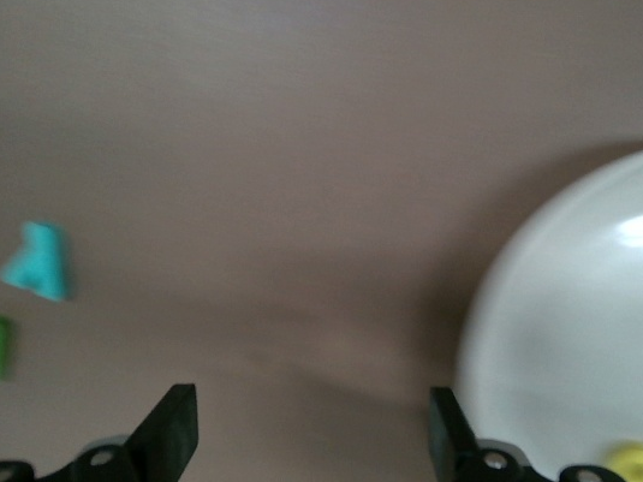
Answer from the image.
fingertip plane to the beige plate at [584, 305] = 4.9 centimetres
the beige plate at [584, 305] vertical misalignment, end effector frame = 2.1 centimetres up
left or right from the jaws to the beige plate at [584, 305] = right
